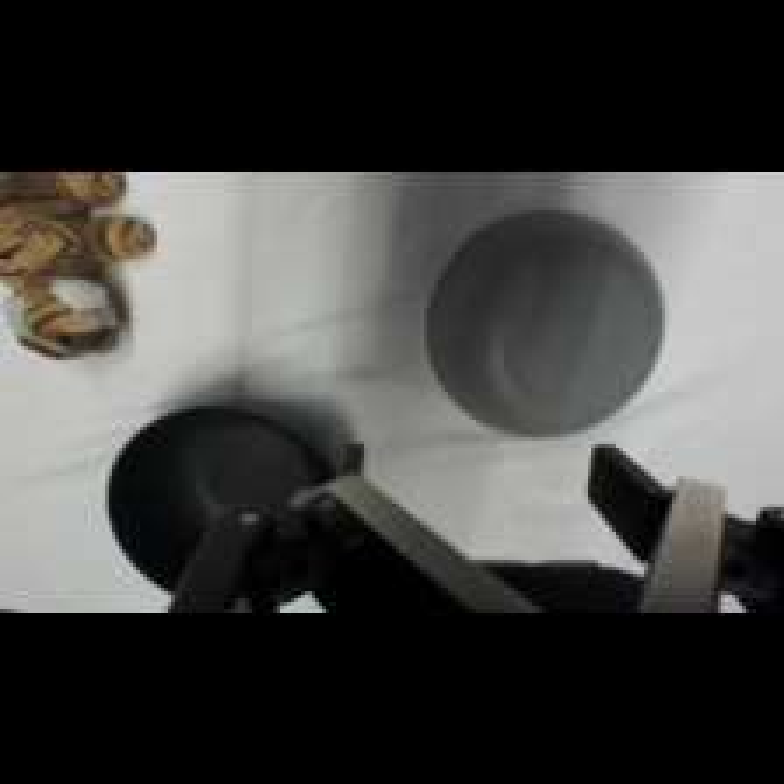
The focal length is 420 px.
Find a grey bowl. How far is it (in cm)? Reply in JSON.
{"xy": [547, 323], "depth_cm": 26.8}
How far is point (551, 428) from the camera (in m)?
0.297
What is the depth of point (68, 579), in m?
0.391
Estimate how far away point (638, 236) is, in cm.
31.0
